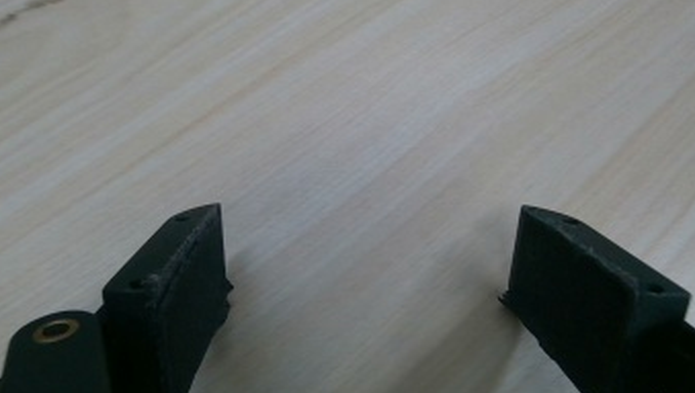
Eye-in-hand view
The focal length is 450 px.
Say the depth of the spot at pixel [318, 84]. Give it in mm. approx. 135 millimeters
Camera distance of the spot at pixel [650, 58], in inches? approx. 5.8 inches
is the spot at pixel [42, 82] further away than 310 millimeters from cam no
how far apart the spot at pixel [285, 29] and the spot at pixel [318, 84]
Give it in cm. approx. 2.5 centimeters
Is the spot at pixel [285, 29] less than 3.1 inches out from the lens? no
